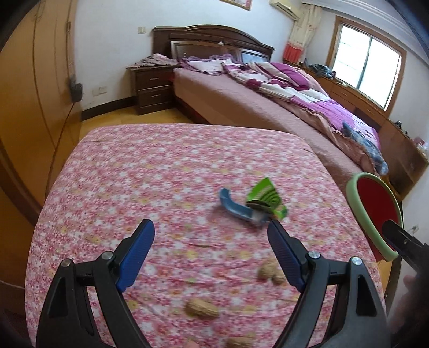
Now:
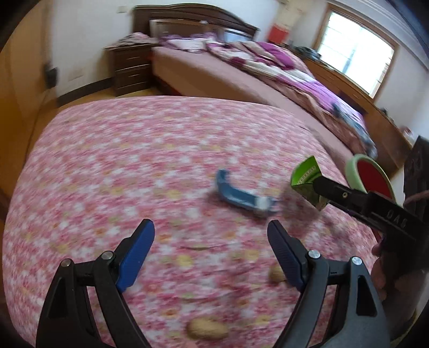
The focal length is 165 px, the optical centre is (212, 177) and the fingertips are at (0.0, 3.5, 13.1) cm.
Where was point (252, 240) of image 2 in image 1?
[246, 243]
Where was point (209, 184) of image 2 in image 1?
[216, 199]
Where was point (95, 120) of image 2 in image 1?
[124, 142]
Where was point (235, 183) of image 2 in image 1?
[237, 199]
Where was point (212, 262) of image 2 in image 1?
[212, 256]
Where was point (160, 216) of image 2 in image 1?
[175, 221]
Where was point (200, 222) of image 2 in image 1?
[206, 227]
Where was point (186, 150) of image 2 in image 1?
[200, 172]
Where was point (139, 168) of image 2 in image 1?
[161, 184]
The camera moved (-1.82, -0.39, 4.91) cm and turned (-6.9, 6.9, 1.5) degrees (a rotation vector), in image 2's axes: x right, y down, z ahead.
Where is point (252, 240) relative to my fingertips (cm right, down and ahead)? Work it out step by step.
In image 1: (246, 243)
Lens distortion: small
Corrected for the turn = (246, 243) rotated by (6.9, -6.9, -1.5) degrees = (226, 219)
Disparity in x = 226 - 252 = -26 px
Pixels from centre = 226 - 212 = 14 px
Depth = (focal length * move right - pixels from centre * move ahead) / disparity = (165 * (-1.82) - 14 * 4.91) / (-26) = (-300.3 - 68.74) / (-26) = -369.04 / (-26) = 14.2 cm
Right of the camera: about 3.7 cm
Down from the camera: about 5.9 cm
Offset = (right, down, depth) - fingertips = (3.7, 5.9, 14.2) - (0.0, 3.5, 13.1) = (3.7, 2.4, 1.1) cm
Would closing now pinch that exact spot? no
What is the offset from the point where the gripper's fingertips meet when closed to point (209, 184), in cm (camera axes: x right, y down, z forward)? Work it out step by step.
In image 1: (216, 199)
Lens distortion: small
Corrected for the turn = (216, 199) rotated by (6.9, -6.9, -1.5) degrees = (196, 179)
Disparity in x = 196 - 209 = -13 px
Pixels from centre = 196 - 212 = -16 px
Depth = (focal length * move right - pixels from centre * move ahead) / disparity = (165 * (-1.82) - (-16) * 4.91) / (-13) = (-300.3 - (-78.56)) / (-13) = -221.74 / (-13) = 17.1 cm
Right of the camera = (x - centre x) * depth / focal length = (209 - 212) * 17.1 / 165 = -0.3 cm
Down from the camera = (y - centre y) * depth / focal length = (184 - 177) * 17.1 / 165 = 0.7 cm
Offset = (right, down, depth) - fingertips = (-0.3, 0.7, 17.1) - (0.0, 3.5, 13.1) = (-0.3, -2.8, 4.0) cm
Would closing now pinch that exact spot? no
